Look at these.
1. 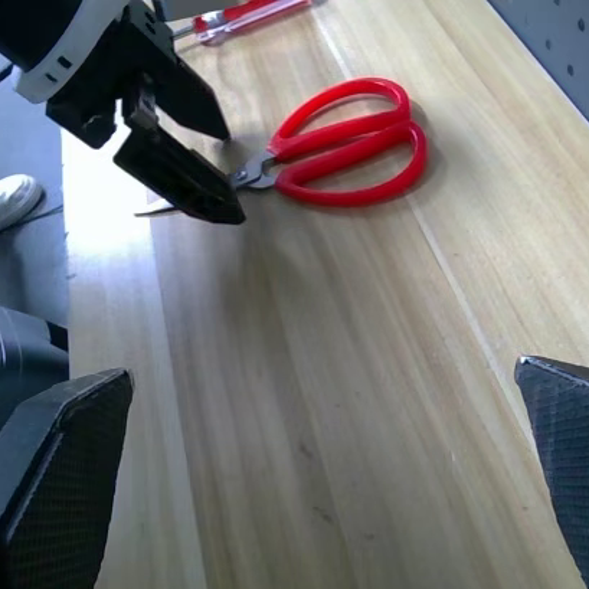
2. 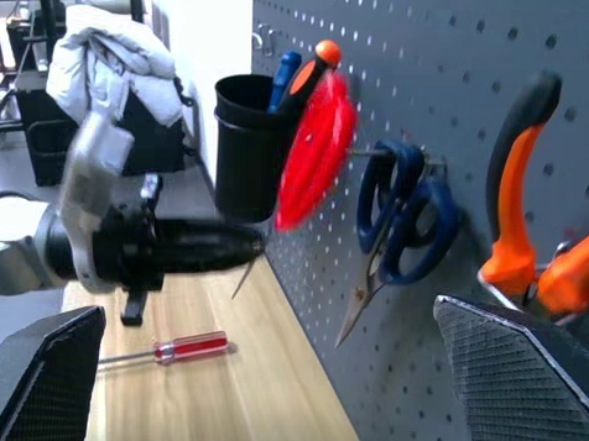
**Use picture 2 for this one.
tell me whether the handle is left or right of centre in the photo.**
Right.

